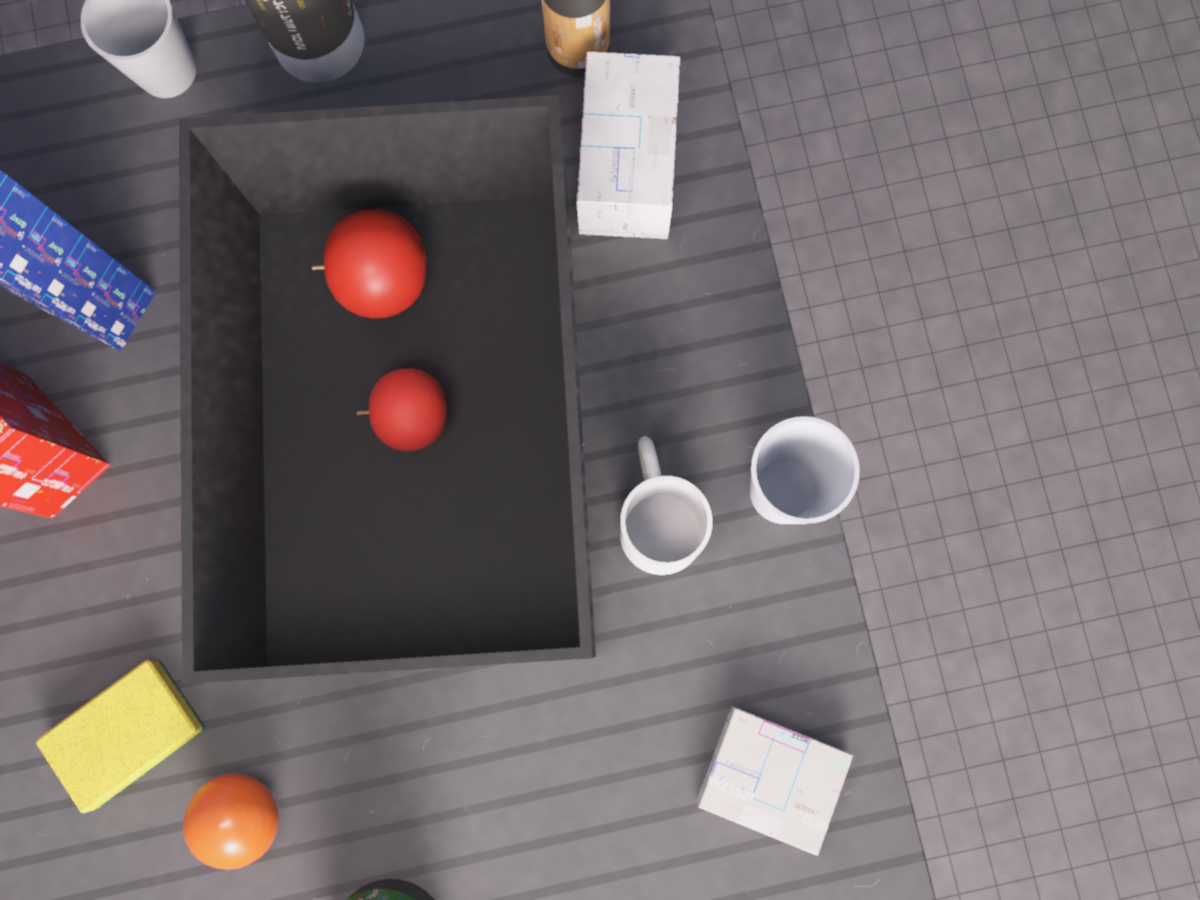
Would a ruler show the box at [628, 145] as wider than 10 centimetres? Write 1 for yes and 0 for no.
0
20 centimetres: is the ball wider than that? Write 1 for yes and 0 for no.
0
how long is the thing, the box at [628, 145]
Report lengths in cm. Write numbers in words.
fourteen centimetres
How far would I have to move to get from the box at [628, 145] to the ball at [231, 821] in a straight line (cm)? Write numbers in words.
fifty-seven centimetres
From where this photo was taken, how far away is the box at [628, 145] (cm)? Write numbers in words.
ninety-three centimetres
